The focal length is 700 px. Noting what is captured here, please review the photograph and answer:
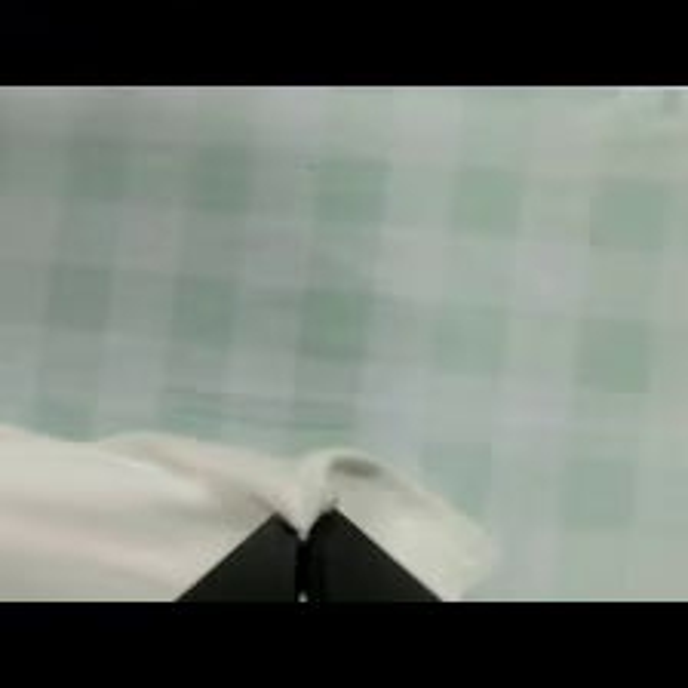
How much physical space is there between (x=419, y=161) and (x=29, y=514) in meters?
0.305

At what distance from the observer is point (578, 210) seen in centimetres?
40.6

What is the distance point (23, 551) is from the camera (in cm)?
39.7

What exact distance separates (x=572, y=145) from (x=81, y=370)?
12.57 inches

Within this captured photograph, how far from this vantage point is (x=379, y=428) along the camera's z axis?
409 mm

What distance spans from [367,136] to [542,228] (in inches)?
4.58

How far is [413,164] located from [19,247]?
0.809 ft

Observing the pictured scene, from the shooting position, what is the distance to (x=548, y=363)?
1.323 feet

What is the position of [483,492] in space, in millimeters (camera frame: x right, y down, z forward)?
(105, 62, 401)

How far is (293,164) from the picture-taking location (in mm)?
425

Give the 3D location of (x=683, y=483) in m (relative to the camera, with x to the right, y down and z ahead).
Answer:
(0.213, 0.056, 0.392)

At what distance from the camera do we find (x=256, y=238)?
1.394 ft

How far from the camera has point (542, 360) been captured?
1.325 ft

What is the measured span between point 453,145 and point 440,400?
0.151 meters

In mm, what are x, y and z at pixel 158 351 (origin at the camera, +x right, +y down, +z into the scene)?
(-85, -19, 426)

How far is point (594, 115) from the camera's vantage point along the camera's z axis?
408mm

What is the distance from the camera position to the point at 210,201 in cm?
42.9

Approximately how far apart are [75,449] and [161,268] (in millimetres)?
121
